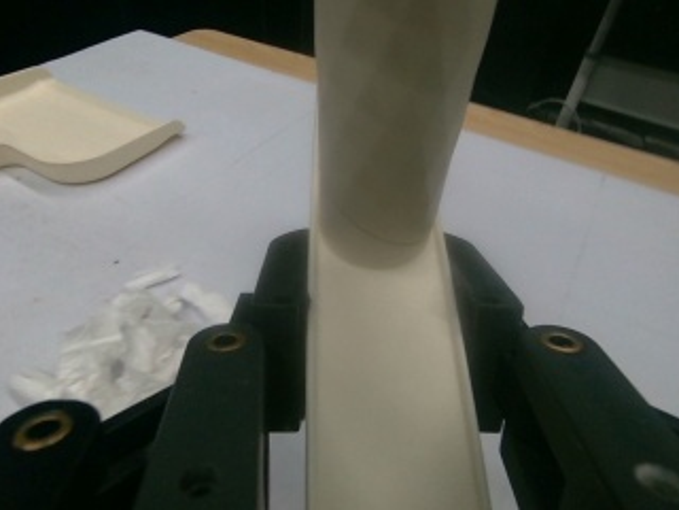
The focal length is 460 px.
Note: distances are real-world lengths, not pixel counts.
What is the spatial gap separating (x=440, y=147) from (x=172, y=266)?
0.214 metres

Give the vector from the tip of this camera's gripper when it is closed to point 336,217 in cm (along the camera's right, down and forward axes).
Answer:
(-0.7, -1.4, -2.0)

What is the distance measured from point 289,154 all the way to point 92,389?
0.218 m

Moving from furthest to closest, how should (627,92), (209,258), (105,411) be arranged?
(627,92) > (209,258) > (105,411)

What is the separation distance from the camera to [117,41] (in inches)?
19.75

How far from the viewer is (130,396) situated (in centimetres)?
19.7

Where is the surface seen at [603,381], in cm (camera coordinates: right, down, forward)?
(3.6, 1.7, 6.3)

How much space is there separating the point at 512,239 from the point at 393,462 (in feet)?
0.827

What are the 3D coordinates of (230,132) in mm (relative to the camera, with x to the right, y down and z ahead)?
(-89, -99, 373)

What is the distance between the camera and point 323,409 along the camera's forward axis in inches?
2.93

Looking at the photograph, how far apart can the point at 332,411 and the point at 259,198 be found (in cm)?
25.1

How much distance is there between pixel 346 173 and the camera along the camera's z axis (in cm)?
8.4

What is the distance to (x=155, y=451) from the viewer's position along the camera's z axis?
5.1cm

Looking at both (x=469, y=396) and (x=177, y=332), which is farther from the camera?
(x=177, y=332)

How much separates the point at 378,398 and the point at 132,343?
7.11 inches

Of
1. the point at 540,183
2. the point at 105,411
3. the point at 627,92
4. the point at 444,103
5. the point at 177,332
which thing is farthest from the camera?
the point at 627,92

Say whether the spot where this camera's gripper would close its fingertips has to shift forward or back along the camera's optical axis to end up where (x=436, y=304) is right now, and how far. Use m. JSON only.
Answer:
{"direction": "back", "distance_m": 0.026}

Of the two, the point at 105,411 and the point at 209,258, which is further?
the point at 209,258

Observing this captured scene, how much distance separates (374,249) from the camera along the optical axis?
0.304 feet

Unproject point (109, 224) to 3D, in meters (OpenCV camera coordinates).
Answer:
(-0.143, -0.019, 0.283)

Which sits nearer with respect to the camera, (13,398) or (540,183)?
(13,398)

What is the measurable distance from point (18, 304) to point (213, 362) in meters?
0.224

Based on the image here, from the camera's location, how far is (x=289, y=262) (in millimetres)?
93

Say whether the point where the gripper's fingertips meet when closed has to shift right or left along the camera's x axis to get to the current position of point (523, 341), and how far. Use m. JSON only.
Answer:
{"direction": "right", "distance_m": 0.022}

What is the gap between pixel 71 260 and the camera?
10.22 inches

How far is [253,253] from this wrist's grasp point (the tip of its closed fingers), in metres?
0.170

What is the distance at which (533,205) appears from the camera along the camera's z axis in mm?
324
